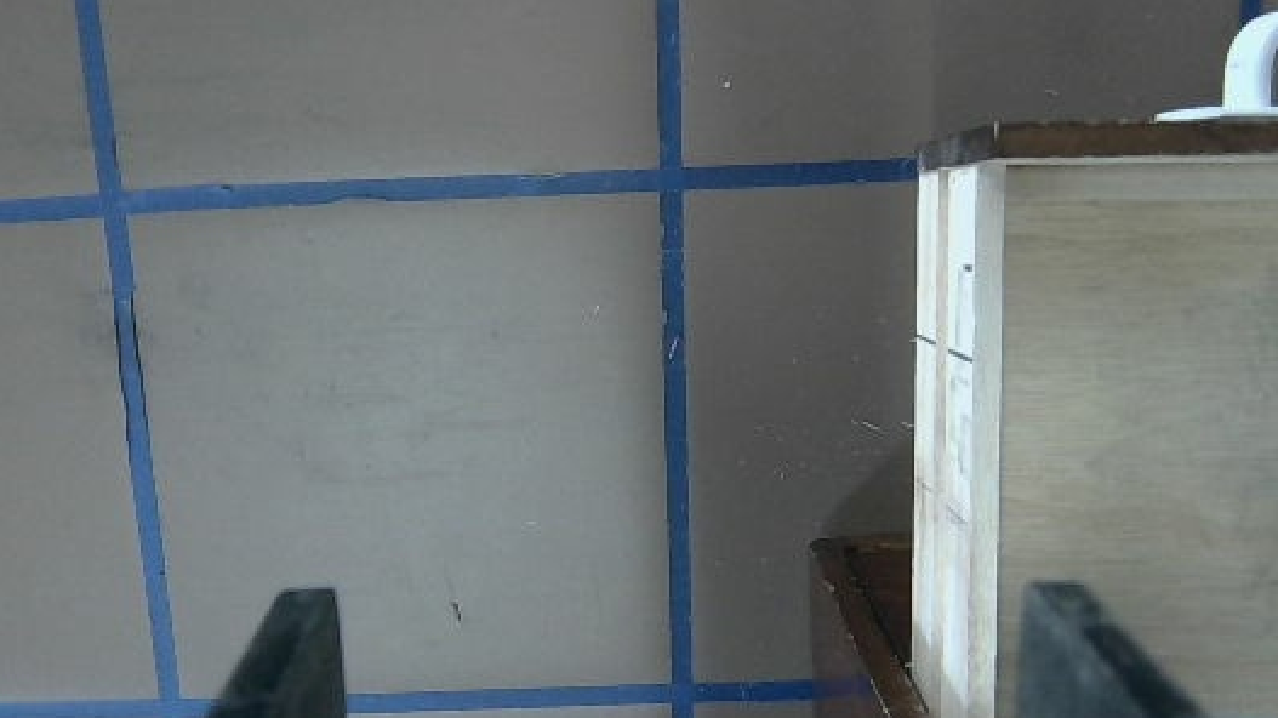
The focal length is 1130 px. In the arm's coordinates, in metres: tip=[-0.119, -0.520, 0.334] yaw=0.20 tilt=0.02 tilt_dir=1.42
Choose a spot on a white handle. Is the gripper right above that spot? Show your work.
White handle: pixel (1250, 59)
Where the gripper would land: (636, 273)
Offset right in the image ≈ 0.175 m
Offset up in the image ≈ 0.080 m
Image right, in the arm's axes = (cos(yaw), sin(yaw)) = (cos(0.20), sin(0.20)) = (0.980, 0.199)
Image up, in the arm's axes = (-sin(yaw), cos(yaw)) = (-0.199, 0.980)
Move = offset right · image right + offset up · image up = 0.175 · (0.980, 0.199) + 0.080 · (-0.199, 0.980) = (0.156, 0.113) m
Goal = tip + move = (-0.119, -0.520) + (0.156, 0.113) = (0.037, -0.407) m
Distance to move = √(0.156² + 0.113²) = 0.193 m
Lined up (within 0.02 m)? 0.193 ≥ 0.02, so no
